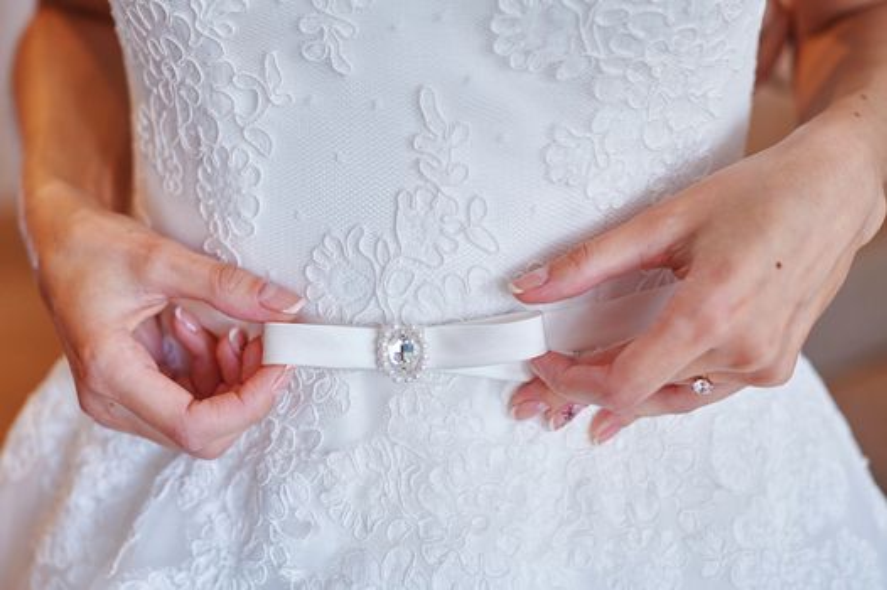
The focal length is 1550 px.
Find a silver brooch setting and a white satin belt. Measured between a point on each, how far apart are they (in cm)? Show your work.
Silver brooch setting: at (402, 353), depth: about 60.8 cm
White satin belt: at (476, 337), depth: about 60.4 cm
Difference in the image plane: about 3.0 cm
Depth difference = 60.8 - 60.4 = 0.4 cm
Straight-line distance = sqrt(difference in the image plane^2 + depth difference^2) = sqrt(3.0^2 + 0.4^2) = 3.0 cm
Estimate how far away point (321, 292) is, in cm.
62.2
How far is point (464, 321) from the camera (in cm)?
61.7
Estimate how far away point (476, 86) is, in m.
0.581
